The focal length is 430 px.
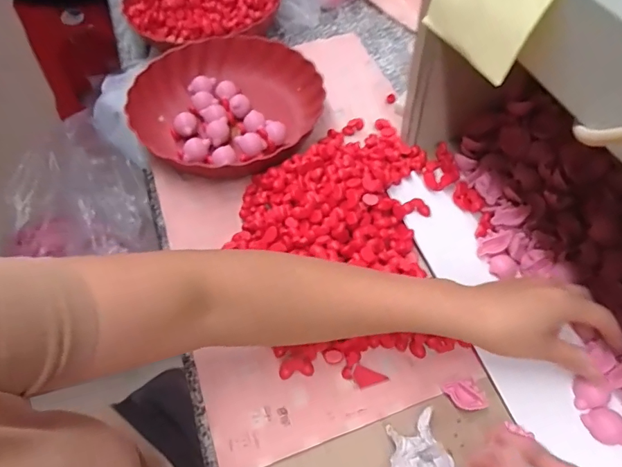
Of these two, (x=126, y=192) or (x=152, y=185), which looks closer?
(x=152, y=185)

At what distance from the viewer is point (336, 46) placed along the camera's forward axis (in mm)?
681

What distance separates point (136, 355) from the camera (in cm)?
29.9

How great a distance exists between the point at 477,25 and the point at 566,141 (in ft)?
0.741

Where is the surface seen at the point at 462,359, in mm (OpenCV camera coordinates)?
(141, 118, 393)

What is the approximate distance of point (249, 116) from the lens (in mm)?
574

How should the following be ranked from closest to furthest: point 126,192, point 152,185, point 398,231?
point 398,231 → point 152,185 → point 126,192

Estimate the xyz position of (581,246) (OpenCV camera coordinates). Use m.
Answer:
(0.268, 0.013, 0.417)

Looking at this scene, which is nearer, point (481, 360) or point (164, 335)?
point (164, 335)

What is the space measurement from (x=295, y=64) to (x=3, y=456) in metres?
0.539

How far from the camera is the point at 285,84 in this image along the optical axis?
0.631 metres

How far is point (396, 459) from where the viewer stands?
336 mm

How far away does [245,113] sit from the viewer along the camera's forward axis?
581 mm

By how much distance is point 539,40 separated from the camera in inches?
10.33

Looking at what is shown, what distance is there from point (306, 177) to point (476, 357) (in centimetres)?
25.3

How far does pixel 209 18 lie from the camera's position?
631 millimetres

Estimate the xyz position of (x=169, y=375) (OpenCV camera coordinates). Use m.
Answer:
(-0.184, 0.186, 0.566)

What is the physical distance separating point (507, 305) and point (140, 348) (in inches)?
10.56

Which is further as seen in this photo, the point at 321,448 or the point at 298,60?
the point at 298,60

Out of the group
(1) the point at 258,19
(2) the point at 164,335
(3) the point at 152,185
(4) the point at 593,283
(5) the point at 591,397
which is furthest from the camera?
(1) the point at 258,19

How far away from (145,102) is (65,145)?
88.0 cm

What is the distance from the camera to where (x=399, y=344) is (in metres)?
0.404

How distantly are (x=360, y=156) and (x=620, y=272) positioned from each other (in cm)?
28.6
